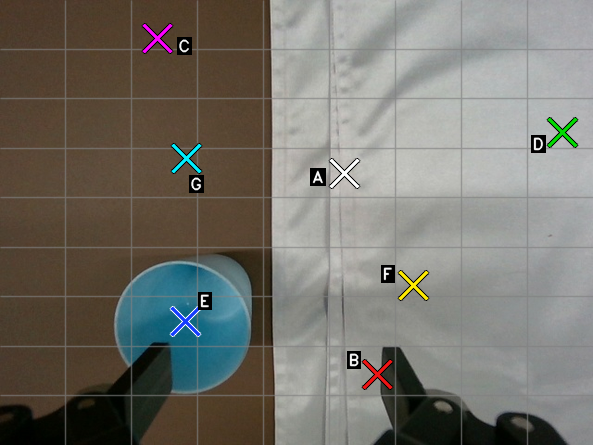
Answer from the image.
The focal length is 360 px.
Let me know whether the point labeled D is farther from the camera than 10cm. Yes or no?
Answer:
Yes.
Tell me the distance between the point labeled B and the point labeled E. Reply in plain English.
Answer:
My estimate is 15.7cm.
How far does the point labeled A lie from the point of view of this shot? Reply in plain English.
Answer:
The depth is 27.1cm.
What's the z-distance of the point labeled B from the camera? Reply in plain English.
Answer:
The depth is 28.7cm.
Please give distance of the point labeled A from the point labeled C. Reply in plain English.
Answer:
About 17.1cm apart.
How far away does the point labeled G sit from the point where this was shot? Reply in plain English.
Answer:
Somewhere near 27.3cm.
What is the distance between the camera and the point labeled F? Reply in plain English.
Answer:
Estimated at 28.1cm.
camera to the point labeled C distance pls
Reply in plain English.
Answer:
26.4cm from the camera.
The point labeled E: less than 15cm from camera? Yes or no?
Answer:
No.
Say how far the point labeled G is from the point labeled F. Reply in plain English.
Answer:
About 20.2cm, straight-line.
